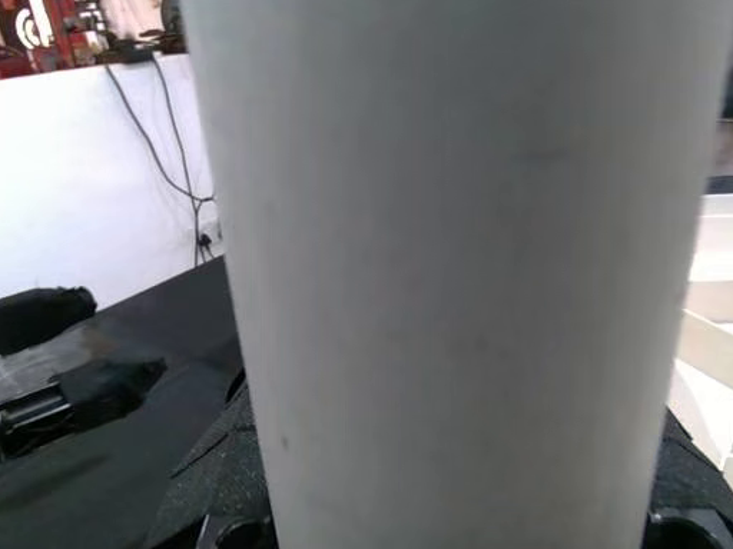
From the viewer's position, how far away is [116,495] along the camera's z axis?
30.9cm

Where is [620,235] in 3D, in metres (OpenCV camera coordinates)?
(0.020, -0.003, 0.045)

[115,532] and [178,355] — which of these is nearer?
[115,532]

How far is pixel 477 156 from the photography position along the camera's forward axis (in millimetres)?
41

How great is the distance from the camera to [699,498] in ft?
0.21

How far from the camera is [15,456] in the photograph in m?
0.24

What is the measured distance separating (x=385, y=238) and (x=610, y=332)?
0.02 metres

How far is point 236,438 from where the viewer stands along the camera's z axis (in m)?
0.07

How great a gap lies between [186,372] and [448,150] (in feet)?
1.30

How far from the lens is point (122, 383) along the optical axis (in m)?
0.26

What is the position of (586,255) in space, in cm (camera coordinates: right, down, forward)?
(1.7, -0.1, 4.5)

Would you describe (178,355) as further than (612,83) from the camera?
Yes

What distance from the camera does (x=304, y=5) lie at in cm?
4.0

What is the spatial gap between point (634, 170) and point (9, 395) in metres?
0.27

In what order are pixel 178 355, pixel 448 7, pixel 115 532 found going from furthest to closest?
pixel 178 355 > pixel 115 532 > pixel 448 7

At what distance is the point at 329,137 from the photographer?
0.04 meters

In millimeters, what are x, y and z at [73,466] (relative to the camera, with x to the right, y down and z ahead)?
(-169, 111, 334)

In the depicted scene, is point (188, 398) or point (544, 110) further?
point (188, 398)

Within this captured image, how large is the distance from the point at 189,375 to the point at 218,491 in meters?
0.36

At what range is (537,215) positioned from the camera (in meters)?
0.04

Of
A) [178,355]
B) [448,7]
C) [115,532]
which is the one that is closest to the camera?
[448,7]
